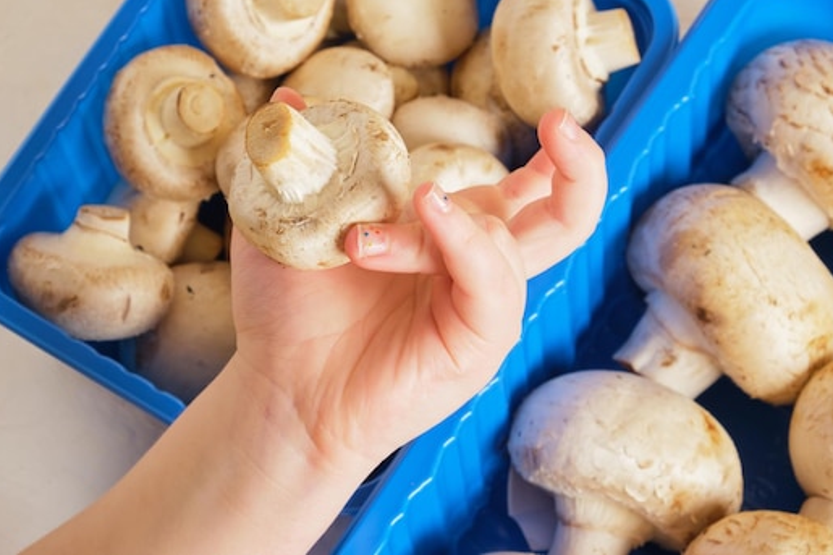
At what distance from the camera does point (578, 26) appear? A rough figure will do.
The depth is 42 centimeters.
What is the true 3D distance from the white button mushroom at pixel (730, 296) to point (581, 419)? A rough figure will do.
Looks like 5 centimeters.
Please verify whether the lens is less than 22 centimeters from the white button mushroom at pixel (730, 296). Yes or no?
No
